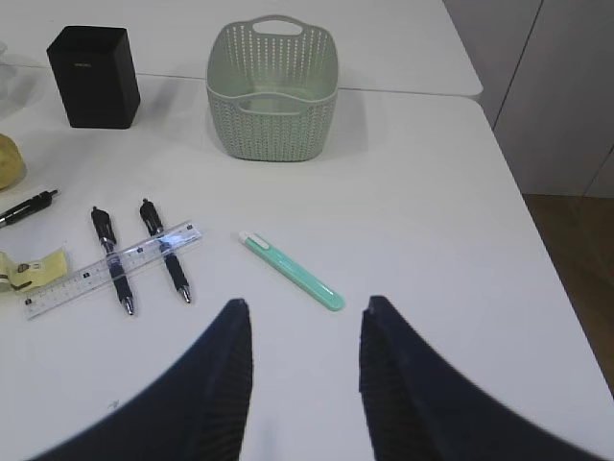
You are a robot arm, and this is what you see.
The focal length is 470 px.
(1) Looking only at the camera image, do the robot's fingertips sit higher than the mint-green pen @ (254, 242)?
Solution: No.
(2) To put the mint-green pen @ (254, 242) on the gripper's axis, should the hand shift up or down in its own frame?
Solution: Shift down.
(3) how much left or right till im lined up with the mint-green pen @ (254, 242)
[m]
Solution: Approximately 0.043 m to the left.
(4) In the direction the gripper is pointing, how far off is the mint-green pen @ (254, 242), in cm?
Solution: Approximately 31.2 cm.
